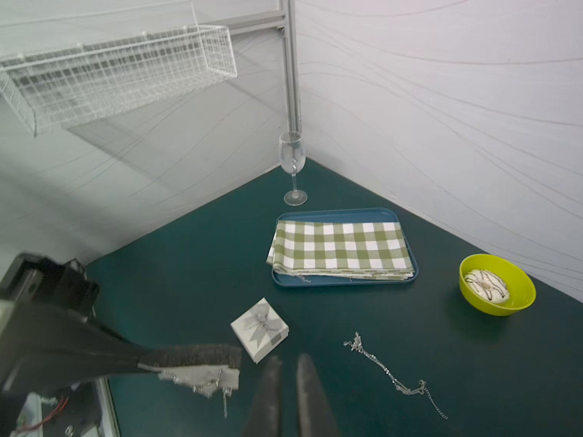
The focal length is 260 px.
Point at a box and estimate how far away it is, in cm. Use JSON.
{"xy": [260, 328], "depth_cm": 45.1}
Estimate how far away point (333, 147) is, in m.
0.839
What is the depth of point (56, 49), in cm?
47.2
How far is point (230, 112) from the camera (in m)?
0.757
